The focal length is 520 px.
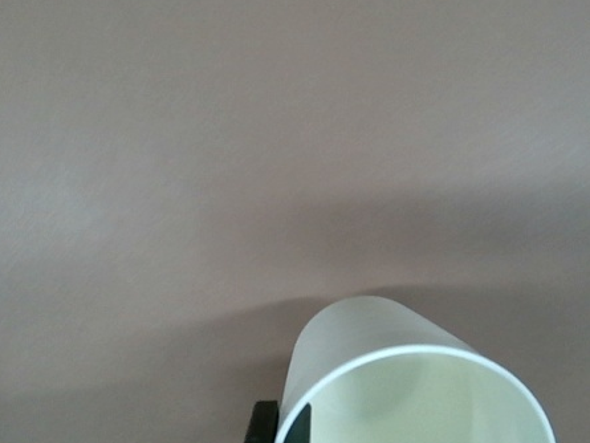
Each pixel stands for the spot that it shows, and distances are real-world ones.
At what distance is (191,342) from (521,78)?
0.626 feet

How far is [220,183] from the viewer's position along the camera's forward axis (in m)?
0.228

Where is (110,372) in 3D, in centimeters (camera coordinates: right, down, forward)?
(-8.2, 6.7, 22.6)

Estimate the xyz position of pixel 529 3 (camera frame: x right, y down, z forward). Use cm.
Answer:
(10.6, -9.8, 23.3)

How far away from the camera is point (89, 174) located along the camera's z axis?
22.5 centimetres

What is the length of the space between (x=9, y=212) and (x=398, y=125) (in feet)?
0.567

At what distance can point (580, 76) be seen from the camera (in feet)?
0.771

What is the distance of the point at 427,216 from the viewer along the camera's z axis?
9.15 inches

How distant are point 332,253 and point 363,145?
50mm

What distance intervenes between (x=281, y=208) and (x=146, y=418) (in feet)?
0.367

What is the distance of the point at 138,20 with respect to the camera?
8.87 inches

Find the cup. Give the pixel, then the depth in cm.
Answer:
[416, 417], 19.7 cm

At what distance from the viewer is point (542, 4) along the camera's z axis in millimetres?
234

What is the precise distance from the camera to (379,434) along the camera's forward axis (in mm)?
200

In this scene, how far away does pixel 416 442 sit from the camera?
18.9cm
